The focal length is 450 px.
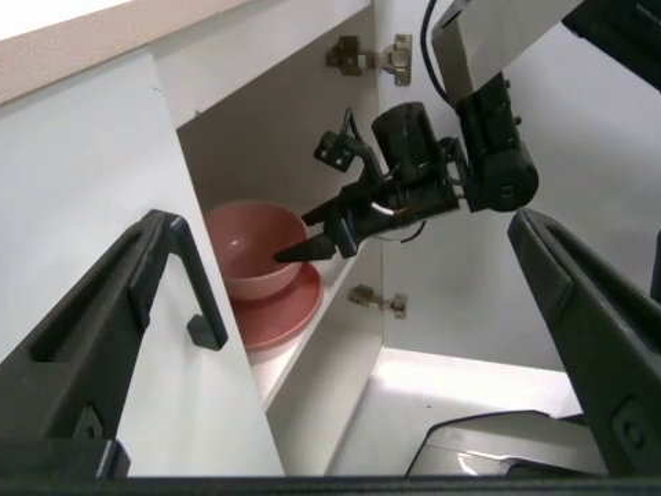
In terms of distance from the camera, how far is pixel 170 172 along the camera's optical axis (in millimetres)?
233

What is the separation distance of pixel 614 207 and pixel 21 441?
0.691 metres

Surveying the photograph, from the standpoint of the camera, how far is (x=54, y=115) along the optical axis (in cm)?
16.9

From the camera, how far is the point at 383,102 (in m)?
0.599

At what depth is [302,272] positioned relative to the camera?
57.6cm

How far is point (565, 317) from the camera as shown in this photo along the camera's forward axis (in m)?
0.108

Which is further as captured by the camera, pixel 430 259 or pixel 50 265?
pixel 430 259

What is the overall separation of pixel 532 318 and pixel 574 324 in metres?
0.706

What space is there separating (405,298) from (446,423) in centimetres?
23.2

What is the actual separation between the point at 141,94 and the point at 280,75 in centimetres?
44.8

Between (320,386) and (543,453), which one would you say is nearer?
(543,453)

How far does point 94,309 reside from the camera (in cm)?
9.3

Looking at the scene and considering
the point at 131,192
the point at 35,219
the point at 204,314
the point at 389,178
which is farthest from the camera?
the point at 389,178

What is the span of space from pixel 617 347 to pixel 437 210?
1.326ft

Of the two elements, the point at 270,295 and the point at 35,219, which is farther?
the point at 270,295

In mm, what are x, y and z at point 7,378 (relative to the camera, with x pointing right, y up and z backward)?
(-55, -22, -73)

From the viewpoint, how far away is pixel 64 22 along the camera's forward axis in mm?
162

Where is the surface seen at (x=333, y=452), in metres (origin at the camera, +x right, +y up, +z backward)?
(0.005, -0.319, -0.695)

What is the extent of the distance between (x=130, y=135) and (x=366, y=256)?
22.71 inches

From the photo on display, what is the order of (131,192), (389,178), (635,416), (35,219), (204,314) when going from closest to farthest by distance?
1. (635,416)
2. (35,219)
3. (131,192)
4. (204,314)
5. (389,178)

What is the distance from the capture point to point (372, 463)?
0.789m

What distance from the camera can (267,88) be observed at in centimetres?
64.2

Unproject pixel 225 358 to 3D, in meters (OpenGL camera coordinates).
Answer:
(-0.075, -0.079, -0.314)
